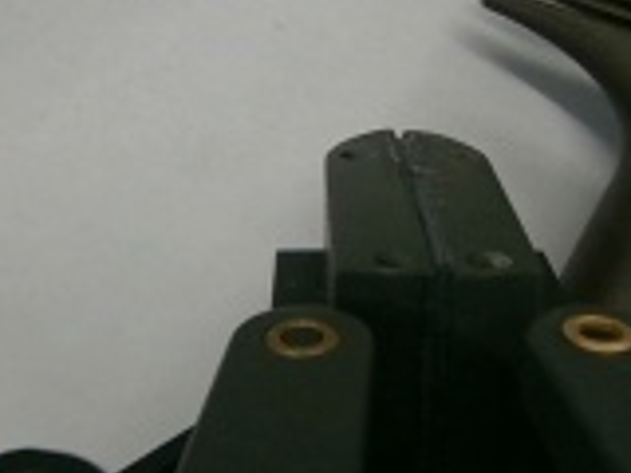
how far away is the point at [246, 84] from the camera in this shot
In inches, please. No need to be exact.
Roughly 5 in.
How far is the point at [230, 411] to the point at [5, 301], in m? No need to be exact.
Looks like 0.07 m.
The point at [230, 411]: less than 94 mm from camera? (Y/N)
Y
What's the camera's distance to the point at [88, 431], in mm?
That's 111 mm.
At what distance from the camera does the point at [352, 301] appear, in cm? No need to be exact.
The depth is 8 cm.
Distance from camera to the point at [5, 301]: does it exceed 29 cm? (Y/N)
N
